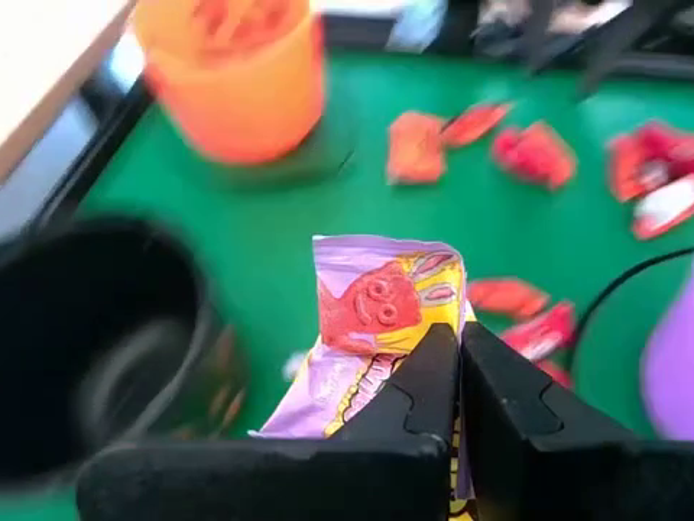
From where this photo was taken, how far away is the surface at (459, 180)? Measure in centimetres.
~47.7 cm.
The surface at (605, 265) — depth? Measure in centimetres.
~40.5 cm.
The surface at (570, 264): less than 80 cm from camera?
Yes.
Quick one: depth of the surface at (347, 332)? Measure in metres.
~0.121 m.
